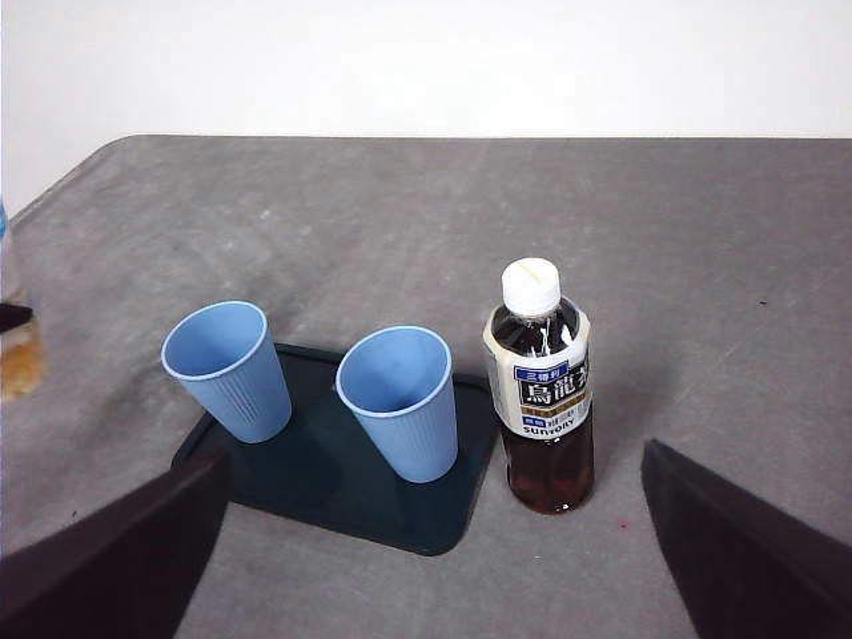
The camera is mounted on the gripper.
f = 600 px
the dark tea bottle_width: 2.3 inches.
the bottle label camera range: 13.4 inches.
closer one (the tray, the dark tea bottle): The dark tea bottle.
direct distance the tray at x=321, y=473–the bottle label at x=542, y=393: 9.2 inches.
